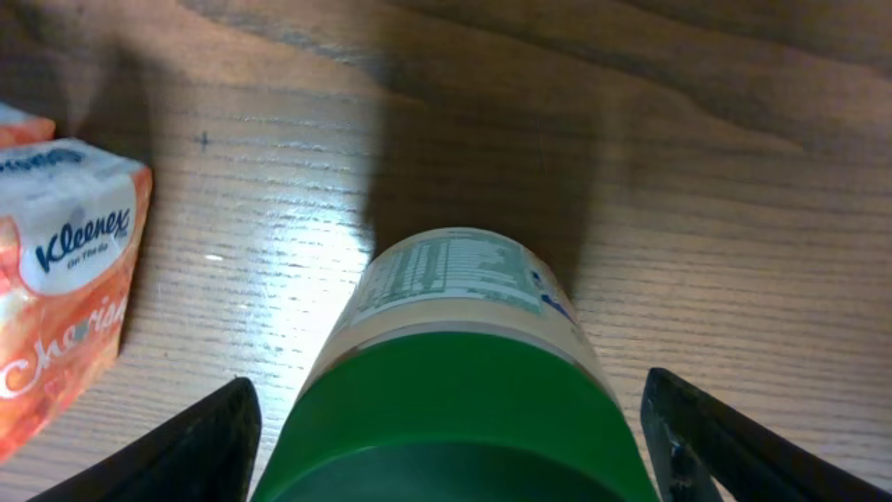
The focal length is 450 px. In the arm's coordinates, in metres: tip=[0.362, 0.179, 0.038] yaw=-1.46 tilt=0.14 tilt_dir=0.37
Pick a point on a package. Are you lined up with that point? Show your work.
Package: at (75, 188)
Where the gripper would land: (448, 315)
Gap right in the image ≈ -0.086 m
Gap up in the image ≈ 0.045 m
Image right, in the arm's axes = (cos(yaw), sin(yaw)) = (cos(-1.46), sin(-1.46)) = (0.111, -0.994)
Image up, in the arm's axes = (-sin(yaw), cos(yaw)) = (0.994, 0.111)
Move = gap right · image right + gap up · image up = -0.086 · (0.111, -0.994) + 0.045 · (0.994, 0.111) = (0.035, 0.090) m
New position = tip + move = (0.362, 0.179) + (0.035, 0.090) = (0.397, 0.269) m
Distance to move = √(0.035² + 0.090²) = 0.097 m
Lined up (within 0.02 m)? 0.097 ≥ 0.02, so no
